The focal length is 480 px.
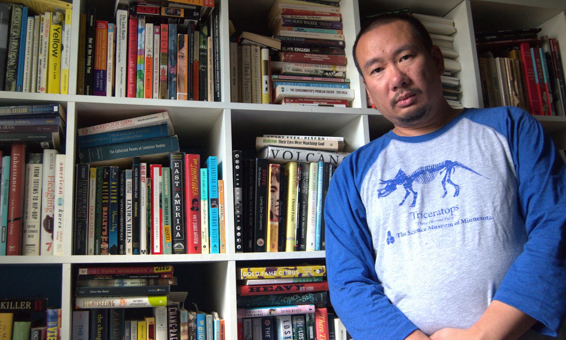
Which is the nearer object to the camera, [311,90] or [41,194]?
[41,194]

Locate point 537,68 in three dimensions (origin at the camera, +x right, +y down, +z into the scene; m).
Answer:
(0.90, -0.36, 1.70)

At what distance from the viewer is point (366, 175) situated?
1.24m

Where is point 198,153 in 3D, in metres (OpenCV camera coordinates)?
(-0.31, -0.06, 1.76)

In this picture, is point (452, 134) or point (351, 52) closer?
point (452, 134)

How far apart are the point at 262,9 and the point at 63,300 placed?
1.14 m

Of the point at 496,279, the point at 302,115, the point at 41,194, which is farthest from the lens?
the point at 302,115

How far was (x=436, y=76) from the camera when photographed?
1.23 metres

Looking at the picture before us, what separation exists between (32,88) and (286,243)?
31.8 inches

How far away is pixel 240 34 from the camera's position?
1621 mm

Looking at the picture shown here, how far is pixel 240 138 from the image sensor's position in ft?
5.58

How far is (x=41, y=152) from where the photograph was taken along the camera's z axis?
1301mm

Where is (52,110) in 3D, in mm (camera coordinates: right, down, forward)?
(-598, -154, 1222)

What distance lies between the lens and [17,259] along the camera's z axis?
1.11 m

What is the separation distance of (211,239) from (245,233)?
96mm

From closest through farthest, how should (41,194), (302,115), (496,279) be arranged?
(496,279)
(41,194)
(302,115)

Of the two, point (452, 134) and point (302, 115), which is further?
point (302, 115)

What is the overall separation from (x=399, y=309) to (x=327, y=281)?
1.09ft

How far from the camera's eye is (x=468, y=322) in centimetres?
100

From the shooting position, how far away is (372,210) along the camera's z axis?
119 centimetres

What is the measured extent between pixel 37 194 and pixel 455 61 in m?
1.37

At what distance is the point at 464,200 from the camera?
42.5 inches

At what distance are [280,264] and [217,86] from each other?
0.56m
